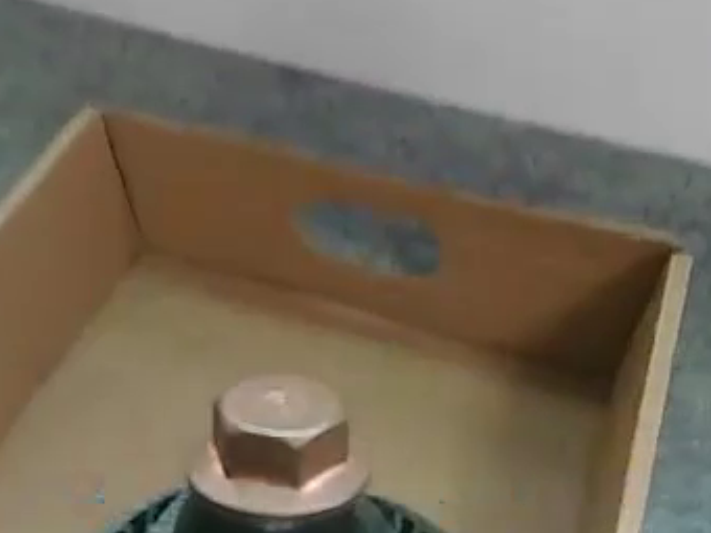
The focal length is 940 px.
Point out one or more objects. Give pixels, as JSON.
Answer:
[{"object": "copper bolt", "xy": [274, 444]}]

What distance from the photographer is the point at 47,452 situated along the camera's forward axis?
310 millimetres

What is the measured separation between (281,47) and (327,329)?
16.3 cm

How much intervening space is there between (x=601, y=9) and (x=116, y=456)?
23.6cm

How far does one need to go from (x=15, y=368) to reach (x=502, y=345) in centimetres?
16.2

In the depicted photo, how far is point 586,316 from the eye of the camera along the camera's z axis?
301mm

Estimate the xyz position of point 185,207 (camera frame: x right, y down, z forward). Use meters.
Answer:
(-0.061, -0.021, 0.344)

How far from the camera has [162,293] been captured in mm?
358

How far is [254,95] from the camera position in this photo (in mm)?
428

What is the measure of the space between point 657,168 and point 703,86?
1.41 inches

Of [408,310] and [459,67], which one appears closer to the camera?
[408,310]

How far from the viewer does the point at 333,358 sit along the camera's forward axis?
322 millimetres

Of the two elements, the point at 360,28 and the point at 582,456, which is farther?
the point at 360,28

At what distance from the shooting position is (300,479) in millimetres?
102

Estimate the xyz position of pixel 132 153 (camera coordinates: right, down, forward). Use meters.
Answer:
(-0.077, -0.039, 0.336)

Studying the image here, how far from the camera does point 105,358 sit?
13.25 inches

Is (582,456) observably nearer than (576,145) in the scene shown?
Yes

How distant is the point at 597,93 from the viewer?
382 millimetres
